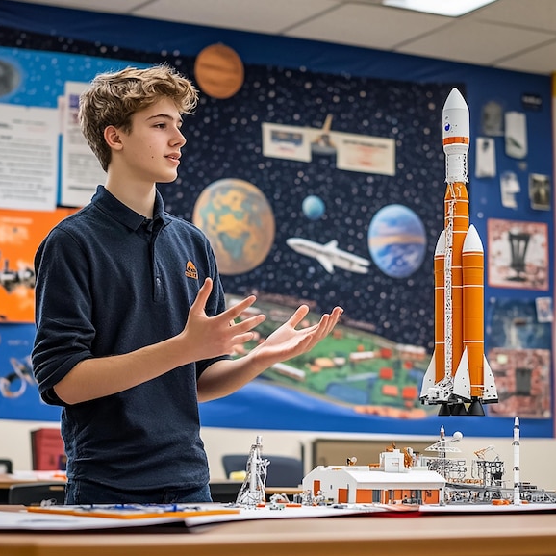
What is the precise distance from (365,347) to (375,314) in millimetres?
220

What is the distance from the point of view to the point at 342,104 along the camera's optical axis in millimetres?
6685

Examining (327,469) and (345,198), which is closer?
(327,469)

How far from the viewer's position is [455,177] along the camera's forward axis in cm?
294

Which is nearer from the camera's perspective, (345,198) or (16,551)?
(16,551)

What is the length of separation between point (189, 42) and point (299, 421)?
7.49 feet

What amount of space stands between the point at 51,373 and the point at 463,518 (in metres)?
0.79

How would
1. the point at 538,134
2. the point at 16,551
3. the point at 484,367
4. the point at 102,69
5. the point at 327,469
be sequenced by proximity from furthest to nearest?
1. the point at 538,134
2. the point at 102,69
3. the point at 484,367
4. the point at 327,469
5. the point at 16,551

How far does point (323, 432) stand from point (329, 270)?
961 millimetres

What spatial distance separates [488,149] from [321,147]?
1.14 meters

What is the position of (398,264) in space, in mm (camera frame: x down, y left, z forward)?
(-86, -745, 6696)

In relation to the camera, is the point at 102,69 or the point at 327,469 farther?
the point at 102,69

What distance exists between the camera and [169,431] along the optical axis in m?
2.11

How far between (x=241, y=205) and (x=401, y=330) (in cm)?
126

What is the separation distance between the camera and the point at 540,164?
7166mm

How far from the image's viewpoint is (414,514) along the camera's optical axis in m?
1.83

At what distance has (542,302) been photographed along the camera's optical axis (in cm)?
708

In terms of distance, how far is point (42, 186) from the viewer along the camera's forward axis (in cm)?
581

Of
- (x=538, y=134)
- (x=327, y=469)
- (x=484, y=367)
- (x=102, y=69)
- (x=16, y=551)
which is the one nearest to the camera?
(x=16, y=551)

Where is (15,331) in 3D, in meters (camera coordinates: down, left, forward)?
(0.28, 1.37, 5.68)

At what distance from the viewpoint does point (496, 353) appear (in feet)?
22.5

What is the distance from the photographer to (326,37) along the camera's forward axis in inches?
259

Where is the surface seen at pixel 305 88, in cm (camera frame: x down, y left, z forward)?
(-115, -17, 659)
